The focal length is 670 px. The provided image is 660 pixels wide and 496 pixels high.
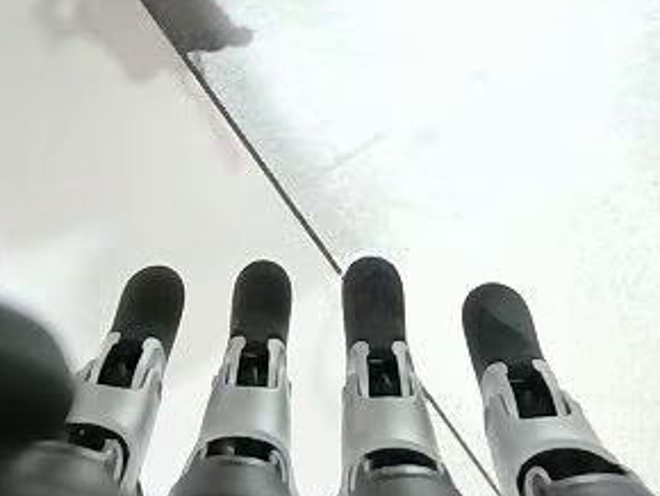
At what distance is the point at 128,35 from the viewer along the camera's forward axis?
429mm

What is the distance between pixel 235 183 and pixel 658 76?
0.338 metres

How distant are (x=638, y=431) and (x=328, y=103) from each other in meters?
0.453

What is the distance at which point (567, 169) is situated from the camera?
595 millimetres

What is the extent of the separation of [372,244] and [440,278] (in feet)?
0.238

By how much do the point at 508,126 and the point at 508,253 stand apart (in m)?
0.117

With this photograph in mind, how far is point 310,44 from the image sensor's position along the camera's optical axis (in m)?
0.555

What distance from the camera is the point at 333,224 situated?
619 millimetres

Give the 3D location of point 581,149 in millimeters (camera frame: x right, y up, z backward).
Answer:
(204, 80, -588)

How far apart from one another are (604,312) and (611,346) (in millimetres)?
39

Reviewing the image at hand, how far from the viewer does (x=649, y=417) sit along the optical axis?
0.697 metres

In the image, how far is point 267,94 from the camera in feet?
1.873

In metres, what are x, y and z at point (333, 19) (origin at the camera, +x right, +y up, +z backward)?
(0.001, 0.178, -0.547)

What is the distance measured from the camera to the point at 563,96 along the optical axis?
56.9cm

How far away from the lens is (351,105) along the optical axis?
22.63 inches

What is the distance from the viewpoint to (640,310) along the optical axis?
0.650m

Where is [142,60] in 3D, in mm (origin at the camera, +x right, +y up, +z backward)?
(-120, 120, -431)

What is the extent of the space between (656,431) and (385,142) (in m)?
0.406
